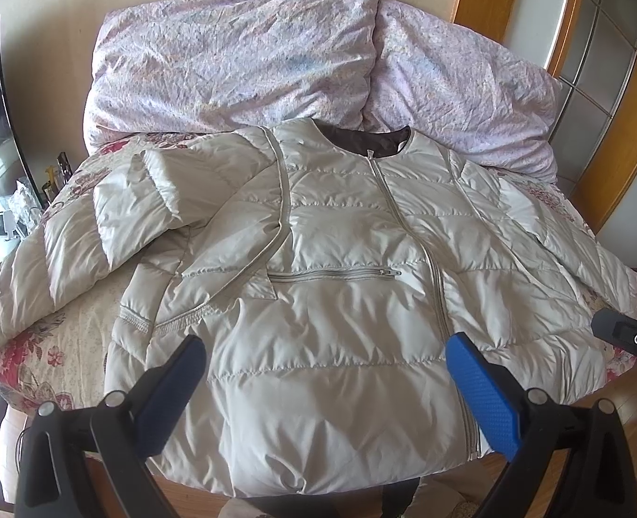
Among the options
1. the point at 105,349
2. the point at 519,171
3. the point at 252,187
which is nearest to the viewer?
the point at 105,349

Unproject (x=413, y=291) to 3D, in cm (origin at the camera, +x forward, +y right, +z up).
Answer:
(25.7, 8.8, -3.0)

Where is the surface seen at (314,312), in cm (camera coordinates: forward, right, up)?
(22.8, -0.3, -4.3)

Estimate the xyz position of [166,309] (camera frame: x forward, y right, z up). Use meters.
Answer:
(0.221, -0.131, -0.043)

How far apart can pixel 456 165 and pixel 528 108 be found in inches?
12.91

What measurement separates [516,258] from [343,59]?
1.495 ft

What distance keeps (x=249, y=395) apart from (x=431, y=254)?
0.724ft

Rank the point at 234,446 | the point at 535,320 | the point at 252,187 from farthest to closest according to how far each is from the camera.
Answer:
the point at 252,187, the point at 535,320, the point at 234,446

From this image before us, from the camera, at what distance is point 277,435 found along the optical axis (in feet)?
0.504

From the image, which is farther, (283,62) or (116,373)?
(283,62)

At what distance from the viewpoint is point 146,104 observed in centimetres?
43.3

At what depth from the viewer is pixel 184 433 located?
162 millimetres

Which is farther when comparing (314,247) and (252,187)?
(252,187)

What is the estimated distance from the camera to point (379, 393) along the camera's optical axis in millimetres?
185

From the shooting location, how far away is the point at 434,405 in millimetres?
181

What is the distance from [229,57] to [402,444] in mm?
625

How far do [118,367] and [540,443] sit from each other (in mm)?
257

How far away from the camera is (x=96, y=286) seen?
0.829 ft

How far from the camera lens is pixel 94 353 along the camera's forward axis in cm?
20.4

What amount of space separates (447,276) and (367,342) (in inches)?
4.78

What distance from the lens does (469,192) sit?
1.389 ft

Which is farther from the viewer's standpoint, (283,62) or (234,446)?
(283,62)

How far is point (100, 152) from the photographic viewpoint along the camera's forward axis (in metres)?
0.438
